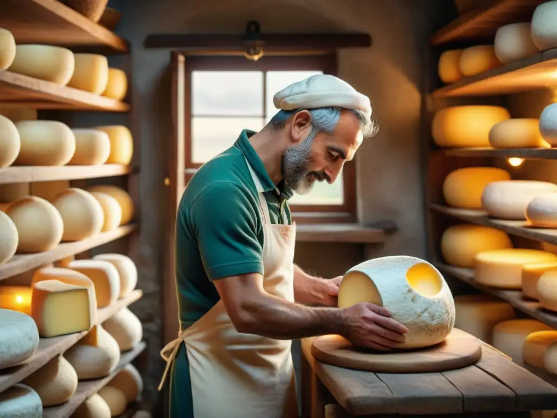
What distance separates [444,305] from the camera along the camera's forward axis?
6.30ft

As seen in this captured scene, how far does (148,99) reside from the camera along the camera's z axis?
4.02m

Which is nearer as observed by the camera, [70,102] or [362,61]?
[70,102]

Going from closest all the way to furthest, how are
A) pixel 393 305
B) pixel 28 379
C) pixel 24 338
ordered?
1. pixel 393 305
2. pixel 24 338
3. pixel 28 379

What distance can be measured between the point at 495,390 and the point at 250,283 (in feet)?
2.11

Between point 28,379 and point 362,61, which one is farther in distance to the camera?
point 362,61

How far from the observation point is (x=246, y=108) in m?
4.16

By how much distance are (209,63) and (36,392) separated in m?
2.28

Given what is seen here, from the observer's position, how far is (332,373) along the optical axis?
1.81 meters

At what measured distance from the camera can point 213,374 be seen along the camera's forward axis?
199 cm

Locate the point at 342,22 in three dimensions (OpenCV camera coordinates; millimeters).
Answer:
(363, -1062, 3945)

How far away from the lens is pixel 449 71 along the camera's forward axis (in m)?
3.70

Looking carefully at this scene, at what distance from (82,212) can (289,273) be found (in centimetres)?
137

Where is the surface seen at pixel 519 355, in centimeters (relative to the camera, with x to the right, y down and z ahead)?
(106, 64, 305)

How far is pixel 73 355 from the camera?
3143 millimetres

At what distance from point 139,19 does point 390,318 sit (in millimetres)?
2765

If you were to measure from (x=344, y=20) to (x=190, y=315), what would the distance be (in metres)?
2.46

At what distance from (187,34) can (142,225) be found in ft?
3.68

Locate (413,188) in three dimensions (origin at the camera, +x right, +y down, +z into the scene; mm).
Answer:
(783, -121, 4023)

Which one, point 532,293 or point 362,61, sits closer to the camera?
point 532,293

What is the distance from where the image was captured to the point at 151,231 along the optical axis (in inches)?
159

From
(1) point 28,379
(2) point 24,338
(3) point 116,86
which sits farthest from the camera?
(3) point 116,86

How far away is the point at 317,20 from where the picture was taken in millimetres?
3943
